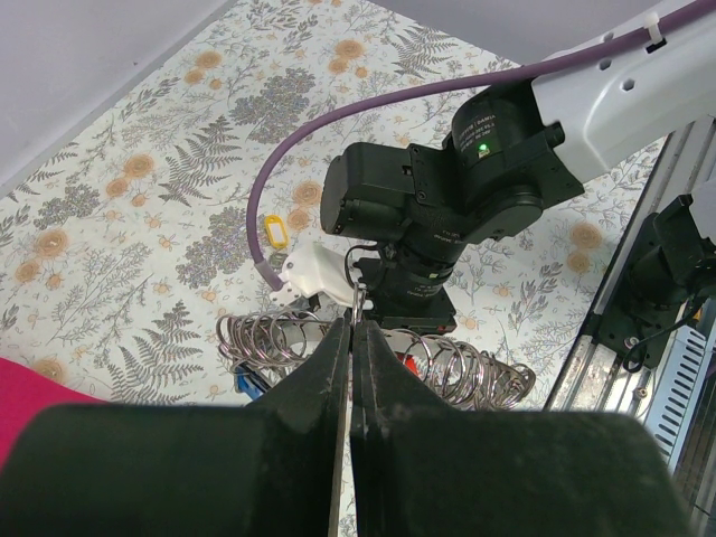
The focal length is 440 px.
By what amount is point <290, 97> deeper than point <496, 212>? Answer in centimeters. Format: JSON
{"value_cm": 37.4}

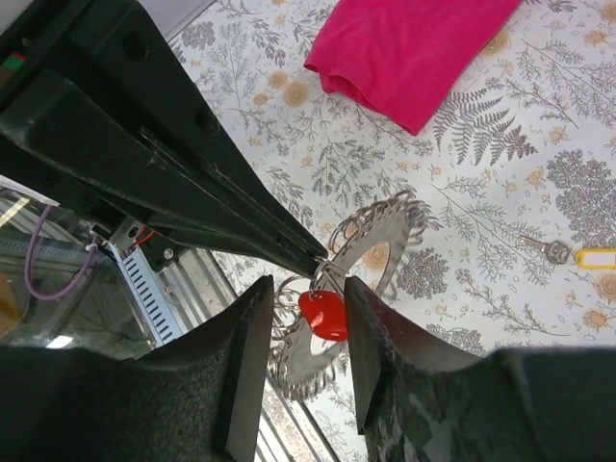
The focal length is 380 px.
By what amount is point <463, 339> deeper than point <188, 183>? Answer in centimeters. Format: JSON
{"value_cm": 28.7}

